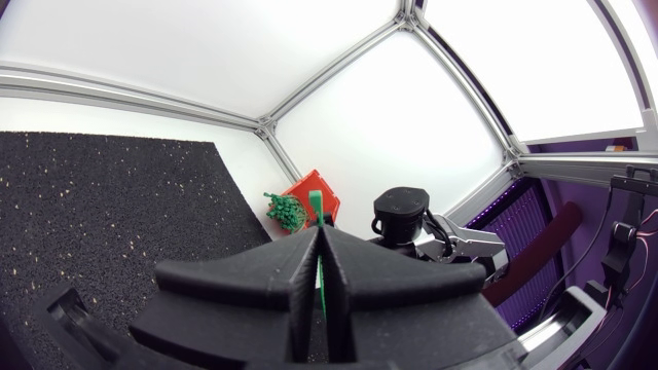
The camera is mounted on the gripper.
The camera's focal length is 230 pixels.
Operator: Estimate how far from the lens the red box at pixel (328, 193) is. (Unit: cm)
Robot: about 76.0 cm
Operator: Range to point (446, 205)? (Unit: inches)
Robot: about 30.5 in
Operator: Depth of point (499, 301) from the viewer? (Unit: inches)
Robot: about 61.4 in
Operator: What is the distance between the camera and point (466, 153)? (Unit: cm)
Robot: about 74.7 cm
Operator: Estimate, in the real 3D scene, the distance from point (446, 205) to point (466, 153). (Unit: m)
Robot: about 0.207 m
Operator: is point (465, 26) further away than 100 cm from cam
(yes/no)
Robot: no
